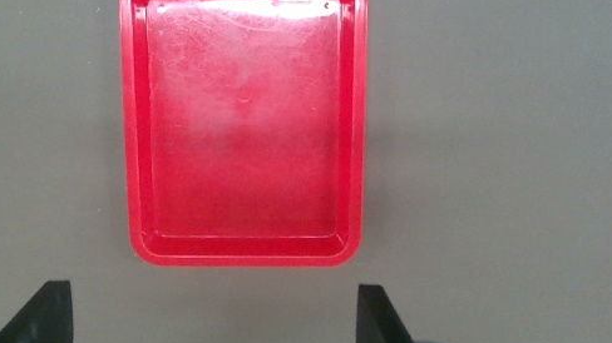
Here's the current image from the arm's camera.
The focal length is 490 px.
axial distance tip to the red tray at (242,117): 16in
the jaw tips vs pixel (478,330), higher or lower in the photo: higher
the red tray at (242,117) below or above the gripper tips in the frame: above
